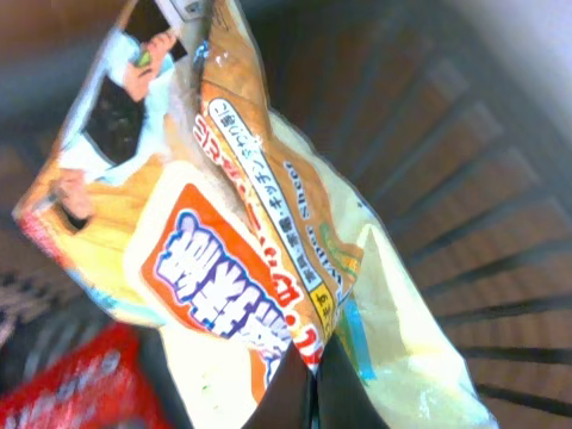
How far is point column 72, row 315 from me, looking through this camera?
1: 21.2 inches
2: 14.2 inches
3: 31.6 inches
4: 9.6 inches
2
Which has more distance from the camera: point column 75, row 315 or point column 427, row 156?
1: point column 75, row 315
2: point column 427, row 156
1
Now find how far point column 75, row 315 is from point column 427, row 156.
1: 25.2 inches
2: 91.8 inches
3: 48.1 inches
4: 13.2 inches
4
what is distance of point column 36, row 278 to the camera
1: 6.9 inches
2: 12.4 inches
2
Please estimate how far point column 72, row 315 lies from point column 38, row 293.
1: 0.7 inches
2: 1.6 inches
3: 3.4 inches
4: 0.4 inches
2
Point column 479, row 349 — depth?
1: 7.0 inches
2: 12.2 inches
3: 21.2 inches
2
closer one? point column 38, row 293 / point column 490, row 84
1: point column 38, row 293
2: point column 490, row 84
2
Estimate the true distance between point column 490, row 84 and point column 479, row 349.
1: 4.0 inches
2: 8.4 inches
2
